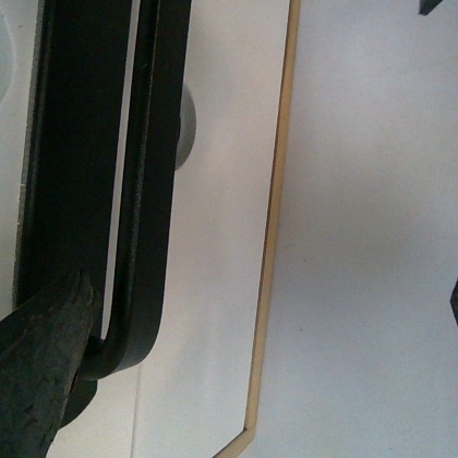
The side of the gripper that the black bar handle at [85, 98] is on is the left.
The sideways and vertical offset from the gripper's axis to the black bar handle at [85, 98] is 4.5cm left and 3.6cm up.
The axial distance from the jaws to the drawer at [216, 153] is 10.6cm.
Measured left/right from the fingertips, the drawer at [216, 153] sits 1.3cm left.
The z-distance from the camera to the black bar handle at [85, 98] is 11.3cm.
